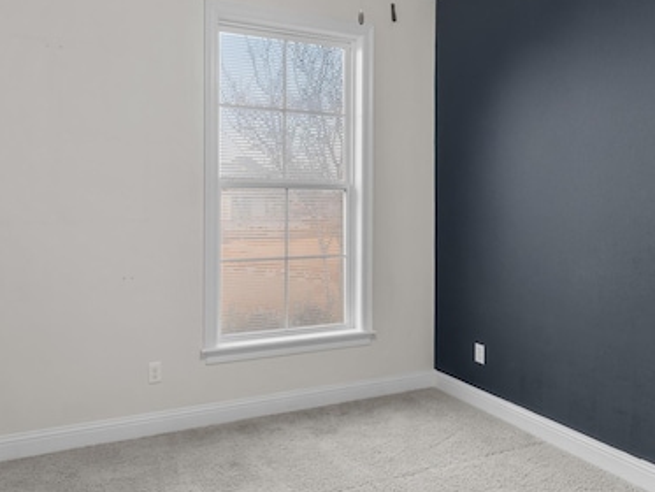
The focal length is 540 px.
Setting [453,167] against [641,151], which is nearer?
[641,151]

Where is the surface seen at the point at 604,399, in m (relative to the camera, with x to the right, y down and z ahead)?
(1.28, 0.71, 2.63)

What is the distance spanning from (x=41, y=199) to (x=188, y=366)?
3.84 feet

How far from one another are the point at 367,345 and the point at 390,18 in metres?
2.10

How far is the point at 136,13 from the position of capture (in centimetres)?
269

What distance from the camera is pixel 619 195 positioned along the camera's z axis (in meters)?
2.52

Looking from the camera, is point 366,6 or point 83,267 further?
point 366,6

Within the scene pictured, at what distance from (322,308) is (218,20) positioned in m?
1.81

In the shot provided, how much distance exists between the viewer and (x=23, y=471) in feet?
7.88

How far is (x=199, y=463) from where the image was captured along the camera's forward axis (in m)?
2.55

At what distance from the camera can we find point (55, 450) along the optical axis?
2.61m

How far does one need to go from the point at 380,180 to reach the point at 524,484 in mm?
1849

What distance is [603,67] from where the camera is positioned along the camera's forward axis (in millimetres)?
2556

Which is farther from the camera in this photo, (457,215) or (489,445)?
(457,215)

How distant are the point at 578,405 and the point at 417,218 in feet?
4.72

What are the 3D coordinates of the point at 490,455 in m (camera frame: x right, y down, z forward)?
(0.79, 1.02, 2.72)

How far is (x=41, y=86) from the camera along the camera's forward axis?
250 cm

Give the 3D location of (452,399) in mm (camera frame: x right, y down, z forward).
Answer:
(772, 962, 3474)

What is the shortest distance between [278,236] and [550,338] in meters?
1.58

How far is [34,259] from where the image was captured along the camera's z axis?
2527 millimetres

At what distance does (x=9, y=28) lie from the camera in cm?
242
